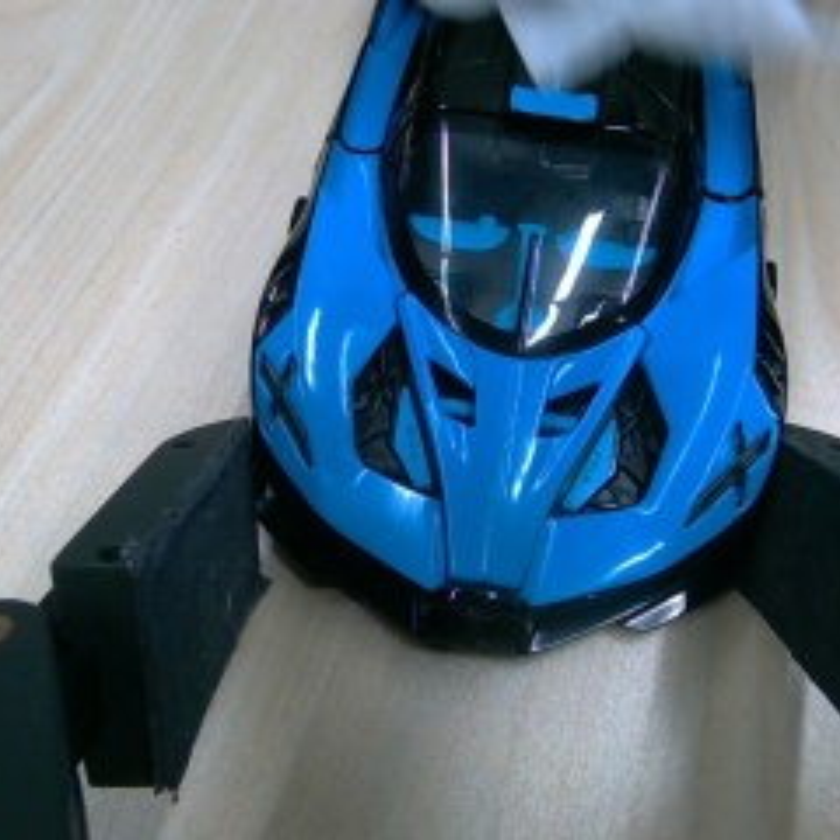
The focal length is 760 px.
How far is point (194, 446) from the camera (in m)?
0.083
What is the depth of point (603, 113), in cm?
9.6
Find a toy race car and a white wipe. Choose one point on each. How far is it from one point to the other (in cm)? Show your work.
Toy race car: at (519, 344), depth ≈ 8.5 cm
White wipe: at (575, 36), depth ≈ 9.7 cm
Gap across the image ≈ 4.2 cm
Depth gap = 9.7 - 8.5 = 1.2 cm
Distance = sqrt(gap across the image^2 + depth gap^2) = sqrt(4.2^2 + 1.2^2) = 4.4 cm
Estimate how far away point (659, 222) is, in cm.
9.1
